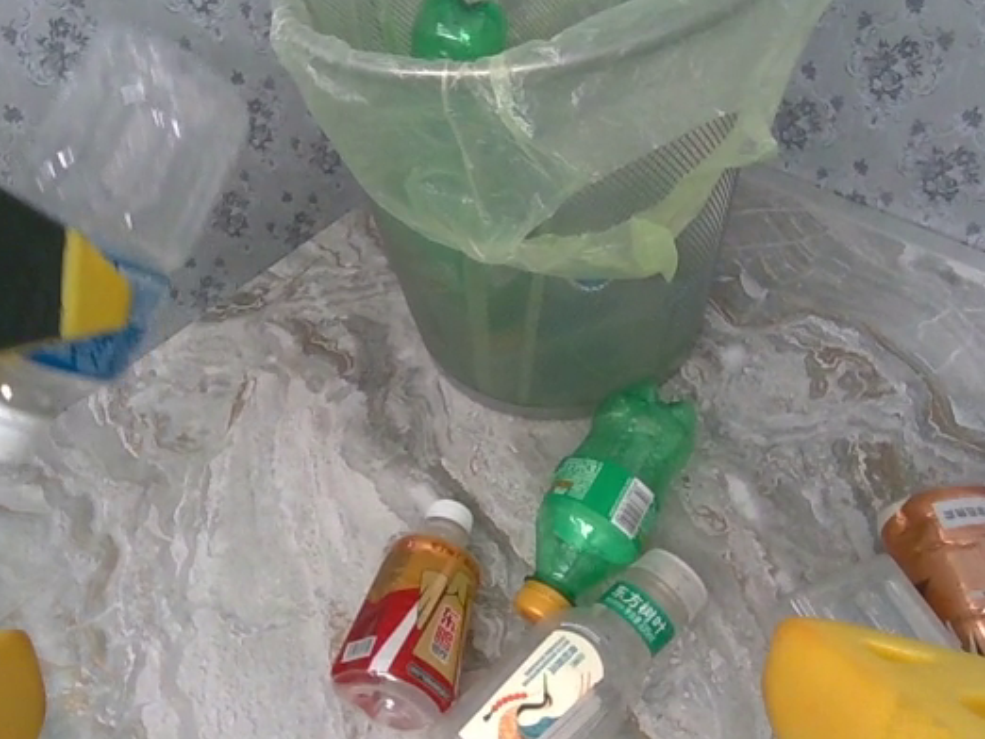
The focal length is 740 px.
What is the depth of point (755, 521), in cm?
44.2
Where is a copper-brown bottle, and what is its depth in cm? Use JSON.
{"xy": [940, 532], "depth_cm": 35.5}
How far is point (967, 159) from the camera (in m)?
0.51
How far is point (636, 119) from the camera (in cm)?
28.1
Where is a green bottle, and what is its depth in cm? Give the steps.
Position in the image: (601, 508)
Endpoints: (553, 483), (649, 531)
Apparent size = √((649 - 553)² + (531 - 483)²) = 107 px
Actual size ≈ 5.9 cm
Depth = focal length · actual size / apparent size = 740 · 5.9 / 107 = 40.8 cm
